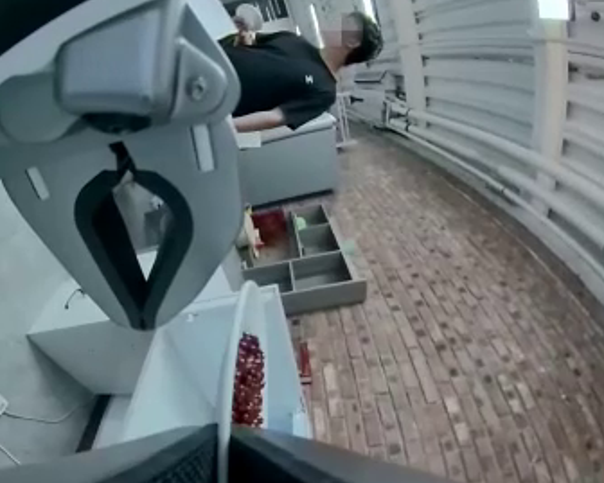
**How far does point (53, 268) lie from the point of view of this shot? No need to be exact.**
Approximately 80cm

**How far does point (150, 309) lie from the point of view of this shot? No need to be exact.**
Approximately 12cm

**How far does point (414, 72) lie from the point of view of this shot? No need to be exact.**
Approximately 288cm

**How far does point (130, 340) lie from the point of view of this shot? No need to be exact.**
Approximately 68cm

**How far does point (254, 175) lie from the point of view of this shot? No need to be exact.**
Approximately 205cm

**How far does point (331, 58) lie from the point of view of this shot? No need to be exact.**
Approximately 115cm

